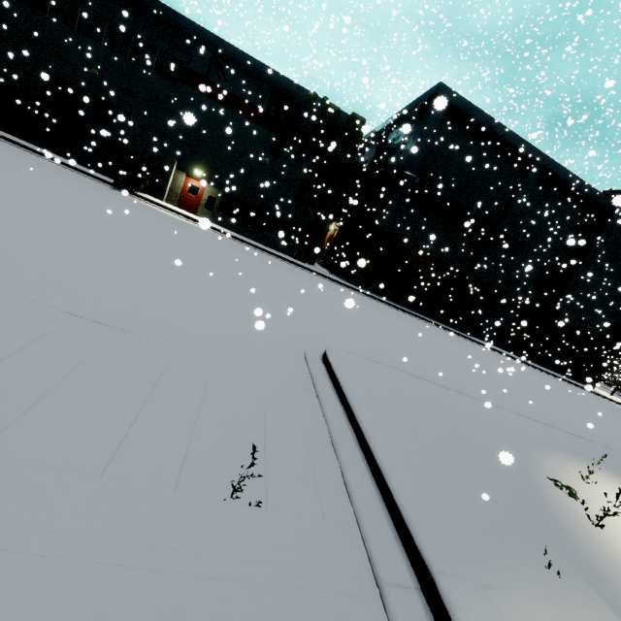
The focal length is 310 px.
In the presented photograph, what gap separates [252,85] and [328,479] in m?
24.6

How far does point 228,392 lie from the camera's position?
426 centimetres

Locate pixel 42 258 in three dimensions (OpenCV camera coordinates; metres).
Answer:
(-4.88, -0.95, 5.65)

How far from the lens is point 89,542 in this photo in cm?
203

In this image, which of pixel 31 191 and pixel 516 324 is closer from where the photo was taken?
pixel 31 191

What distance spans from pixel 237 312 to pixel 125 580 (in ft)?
19.1

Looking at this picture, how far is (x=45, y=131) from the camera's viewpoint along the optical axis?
20.1m

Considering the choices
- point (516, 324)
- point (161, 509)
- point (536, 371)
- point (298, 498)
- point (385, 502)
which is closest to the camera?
point (161, 509)

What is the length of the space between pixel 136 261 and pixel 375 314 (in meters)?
12.3

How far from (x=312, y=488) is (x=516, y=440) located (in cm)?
580

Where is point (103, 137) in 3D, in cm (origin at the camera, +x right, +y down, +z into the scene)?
(-1377, -1151, 2064)

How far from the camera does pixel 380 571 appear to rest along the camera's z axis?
104 inches

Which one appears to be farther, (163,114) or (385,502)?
(163,114)

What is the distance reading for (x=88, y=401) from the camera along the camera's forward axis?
10.2 ft

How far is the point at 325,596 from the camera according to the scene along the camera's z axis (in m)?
2.35

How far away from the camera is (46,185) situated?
1155 centimetres

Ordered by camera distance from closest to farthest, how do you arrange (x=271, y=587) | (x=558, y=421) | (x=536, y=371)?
(x=271, y=587) < (x=558, y=421) < (x=536, y=371)

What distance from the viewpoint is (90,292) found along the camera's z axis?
5.25m

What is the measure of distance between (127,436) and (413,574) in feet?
9.44

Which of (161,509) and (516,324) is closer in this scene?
(161,509)

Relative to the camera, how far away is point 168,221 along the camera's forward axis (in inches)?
640

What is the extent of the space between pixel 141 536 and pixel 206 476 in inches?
28.4

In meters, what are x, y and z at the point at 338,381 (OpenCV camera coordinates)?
(0.50, 1.30, 5.66)
